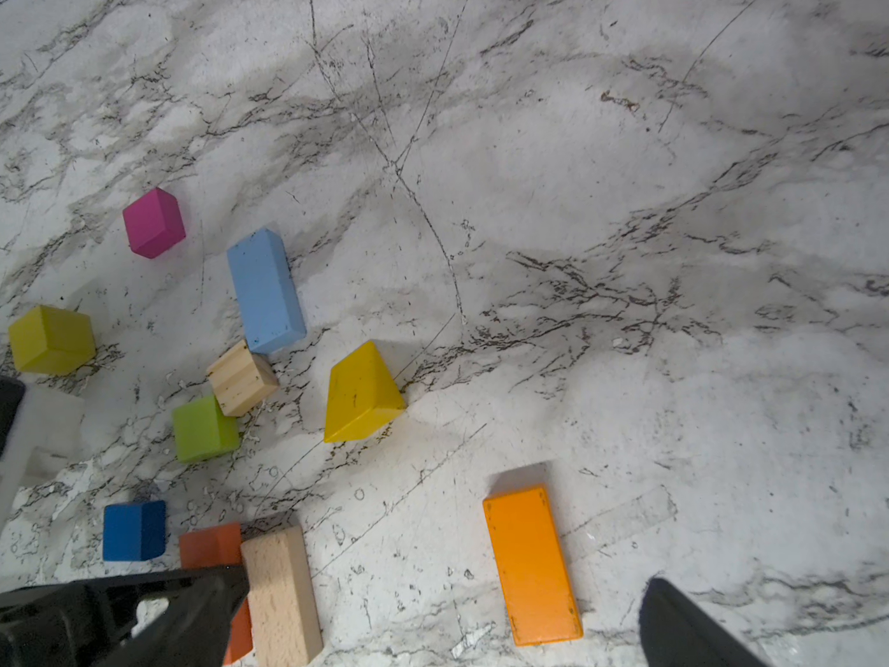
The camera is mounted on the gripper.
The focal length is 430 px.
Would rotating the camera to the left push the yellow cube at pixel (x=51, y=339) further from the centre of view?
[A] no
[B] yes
[A] no
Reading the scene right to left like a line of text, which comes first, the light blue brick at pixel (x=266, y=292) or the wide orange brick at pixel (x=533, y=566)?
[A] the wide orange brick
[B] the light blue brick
[A] the wide orange brick
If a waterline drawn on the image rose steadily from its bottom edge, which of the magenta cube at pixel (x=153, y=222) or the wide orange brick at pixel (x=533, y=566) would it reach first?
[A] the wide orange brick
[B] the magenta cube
[A] the wide orange brick
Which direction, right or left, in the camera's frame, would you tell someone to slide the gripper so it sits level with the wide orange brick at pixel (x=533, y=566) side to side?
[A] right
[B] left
[A] right
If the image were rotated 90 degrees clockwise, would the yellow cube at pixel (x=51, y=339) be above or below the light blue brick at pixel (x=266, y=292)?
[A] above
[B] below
[A] above
